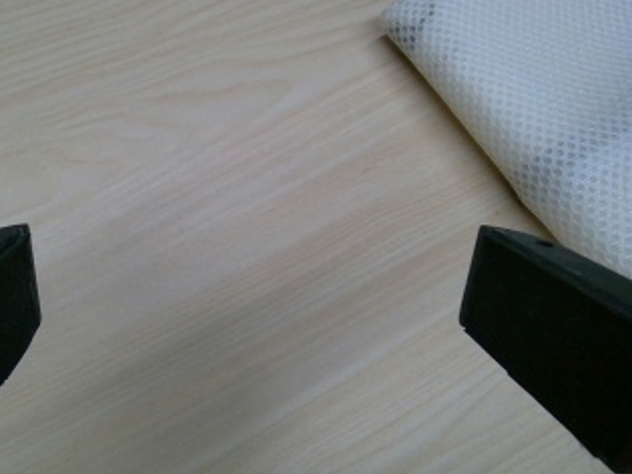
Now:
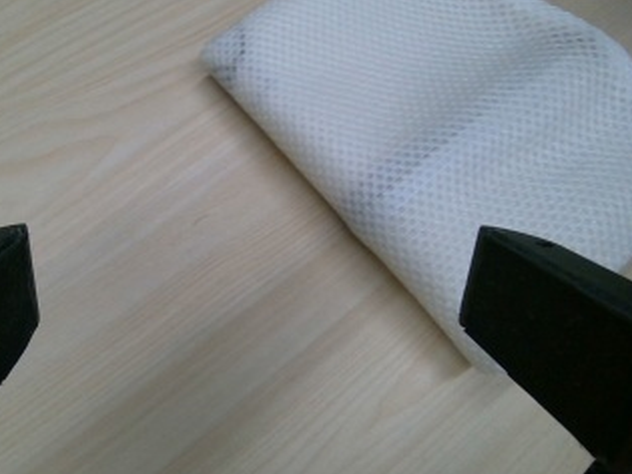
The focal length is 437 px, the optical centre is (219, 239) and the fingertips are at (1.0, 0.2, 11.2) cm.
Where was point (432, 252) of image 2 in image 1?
[609, 232]
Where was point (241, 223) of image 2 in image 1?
[410, 178]
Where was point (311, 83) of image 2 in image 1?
[500, 50]
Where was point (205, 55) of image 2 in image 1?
[389, 14]
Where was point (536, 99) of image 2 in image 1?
out of view
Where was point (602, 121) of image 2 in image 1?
out of view
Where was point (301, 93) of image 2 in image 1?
[488, 58]
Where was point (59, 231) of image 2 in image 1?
[234, 162]
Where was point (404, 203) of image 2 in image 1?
[584, 181]
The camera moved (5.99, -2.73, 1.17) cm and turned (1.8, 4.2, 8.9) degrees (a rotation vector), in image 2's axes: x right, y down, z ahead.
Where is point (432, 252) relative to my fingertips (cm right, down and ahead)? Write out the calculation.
In image 1: (609, 232)
Lens distortion: small
Corrected for the turn = (609, 232) rotated by (-1.8, -4.2, -8.9) degrees = (550, 191)
Parallax in x = 550 − 432 = 118 px
Pixels from centre = 550 − 219 = 331 px
Depth = (focal length × move right − pixels from centre × move ahead) / parallax = (437 × 5.99 − 331 × 1.17) / 118 = (2617.63 − 387.27) / 118 = 2230.36 / 118 = 18.9 cm
Right of the camera = (x − centre x) × depth / focal length = (432 − 219) × 18.9 / 437 = 9.2 cm
Down from the camera = (y − centre y) × depth / focal length = (252 − 239) × 18.9 / 437 = 0.6 cm
Offset = (right, down, depth) − fingertips = (9.2, 0.6, 18.9) − (1.0, 0.2, 11.2) = (8.2, 0.4, 7.7) cm
Between the fingers? no
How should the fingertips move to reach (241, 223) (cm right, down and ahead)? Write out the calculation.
In image 1: (410, 178)
Lens distortion: small
Corrected for the turn = (410, 178) rotated by (-1.8, -4.2, -8.9) degrees = (362, 168)
Parallax in x = 362 − 241 = 121 px
Pixels from centre = 362 − 219 = 143 px
Depth = (focal length × move right − pixels from centre × move ahead) / parallax = (437 × 5.99 − 143 × 1.17) / 121 = (2617.63 − 167.31) / 121 = 2450.32 / 121 = 20.3 cm
Right of the camera = (x − centre x) × depth / focal length = (241 − 219) × 20.3 / 437 = 1.0 cm
Down from the camera = (y − centre y) × depth / focal length = (223 − 239) × 20.3 / 437 = -0.7 cm
Offset = (right, down, depth) − fingertips = (1.0, -0.7, 20.3) − (1.0, 0.2, 11.2) = (0.0, -0.9, 9.1) cm
Between the fingers? no
